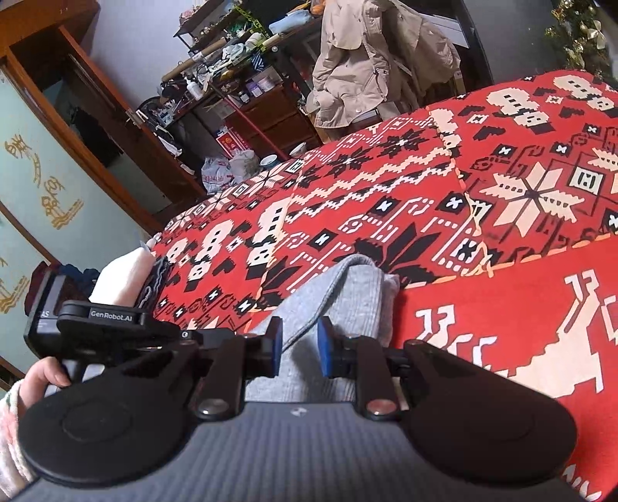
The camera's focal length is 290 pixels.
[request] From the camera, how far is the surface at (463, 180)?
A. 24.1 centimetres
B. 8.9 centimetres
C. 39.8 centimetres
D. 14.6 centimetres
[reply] A
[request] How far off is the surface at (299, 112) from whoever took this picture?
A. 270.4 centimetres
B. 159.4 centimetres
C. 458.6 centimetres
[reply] B
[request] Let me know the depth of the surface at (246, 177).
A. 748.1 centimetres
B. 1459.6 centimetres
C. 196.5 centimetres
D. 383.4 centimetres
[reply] C
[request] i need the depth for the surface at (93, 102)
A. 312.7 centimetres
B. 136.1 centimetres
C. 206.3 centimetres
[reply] C
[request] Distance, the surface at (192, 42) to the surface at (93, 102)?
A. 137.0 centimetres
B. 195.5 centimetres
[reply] A
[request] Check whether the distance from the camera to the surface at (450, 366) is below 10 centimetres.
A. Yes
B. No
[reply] A
